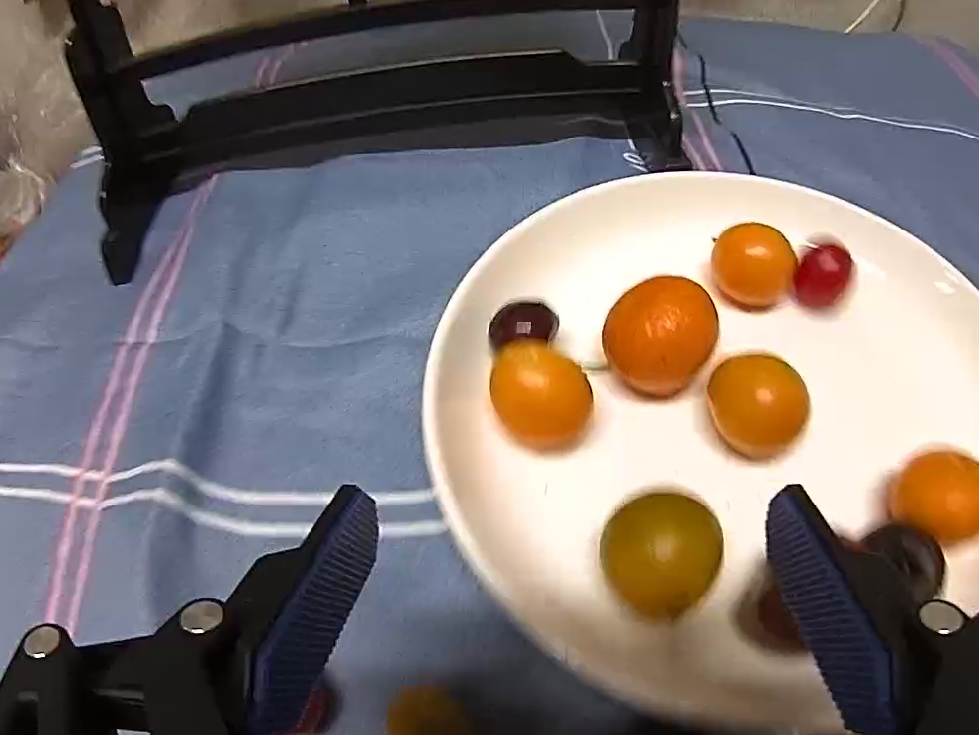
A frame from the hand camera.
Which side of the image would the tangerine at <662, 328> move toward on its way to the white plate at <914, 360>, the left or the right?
right
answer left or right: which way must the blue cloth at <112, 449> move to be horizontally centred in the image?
right
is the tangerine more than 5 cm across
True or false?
false
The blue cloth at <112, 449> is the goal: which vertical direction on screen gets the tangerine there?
down
